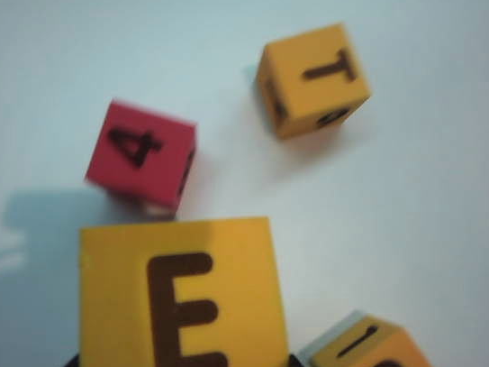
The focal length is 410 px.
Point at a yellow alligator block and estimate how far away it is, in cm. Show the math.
Position in the image: (184, 337)
Endpoints: (80, 319), (283, 319)
Apparent size = 283 - 80 = 203 px
Actual size ≈ 4.7 cm
Distance = focal length · actual size / apparent size = 410 · 4.7 / 203 = 9.5 cm
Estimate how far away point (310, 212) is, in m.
0.282
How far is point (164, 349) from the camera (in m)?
0.093
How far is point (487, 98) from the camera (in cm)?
30.1
